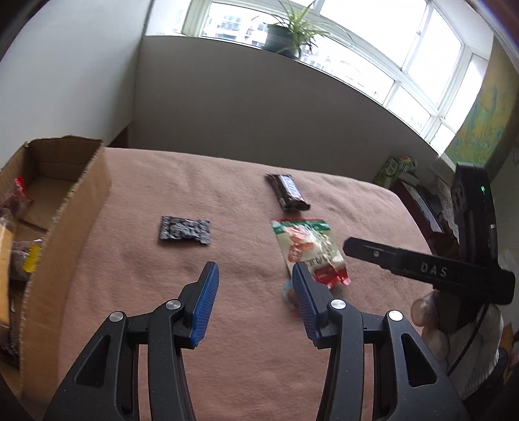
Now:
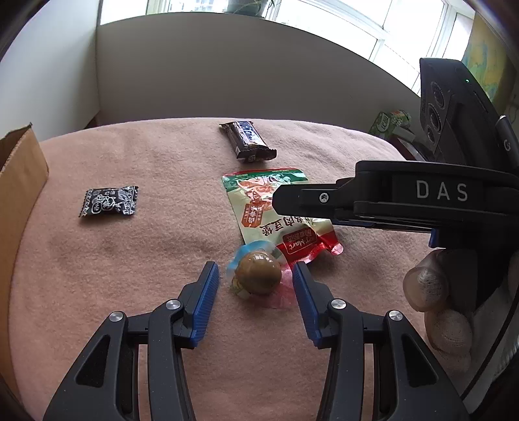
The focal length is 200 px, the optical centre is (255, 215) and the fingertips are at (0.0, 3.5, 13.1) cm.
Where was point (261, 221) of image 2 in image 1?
[301, 259]
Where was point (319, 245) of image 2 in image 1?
[335, 278]
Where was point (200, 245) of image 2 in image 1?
[260, 271]
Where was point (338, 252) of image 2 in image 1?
[347, 283]
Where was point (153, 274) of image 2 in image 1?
[227, 289]
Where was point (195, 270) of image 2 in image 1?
[256, 289]
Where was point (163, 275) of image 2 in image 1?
[234, 290]
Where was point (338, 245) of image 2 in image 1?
[348, 278]
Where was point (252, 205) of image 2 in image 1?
[295, 247]
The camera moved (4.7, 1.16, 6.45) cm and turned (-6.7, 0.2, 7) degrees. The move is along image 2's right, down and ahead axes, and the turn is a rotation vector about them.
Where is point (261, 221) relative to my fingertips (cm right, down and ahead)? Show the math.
In image 1: (301, 259)
Lens distortion: small
With the camera's turn undone = (301, 259) rotated by (6.7, -0.2, -7) degrees = (303, 229)
Disparity in x = 303 - 261 = 42 px
Pixels from centre = 303 - 255 = 48 px
Depth = (focal length × move right - pixels from centre × move ahead) / disparity = (200 × 4.7 - 48 × 6.45) / 42 = (940 - 309.6) / 42 = 630.4 / 42 = 15.0 cm
Right of the camera = (x - centre x) × depth / focal length = (261 - 255) × 15.0 / 200 = 0.5 cm
Down from the camera = (y - centre y) × depth / focal length = (221 - 215) × 15.0 / 200 = 0.5 cm
From the fingertips = (right, down, depth) - fingertips = (0.5, 0.5, 15.0) - (0.0, 3.5, 13.1) = (0.5, -3.0, 1.9) cm
Would closing now pinch that exact spot? no
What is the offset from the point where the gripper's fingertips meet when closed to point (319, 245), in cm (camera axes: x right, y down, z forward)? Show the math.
In image 1: (335, 278)
Lens distortion: too large to triangulate
Depth by eye ≈ 14.0 cm
Right of the camera ≈ 4.6 cm
Down from the camera ≈ 2.3 cm
From the fingertips = (right, down, depth) - fingertips = (4.6, 2.3, 14.0) - (0.0, 3.5, 13.1) = (4.6, -1.2, 0.9) cm
Would closing now pinch that exact spot? maybe
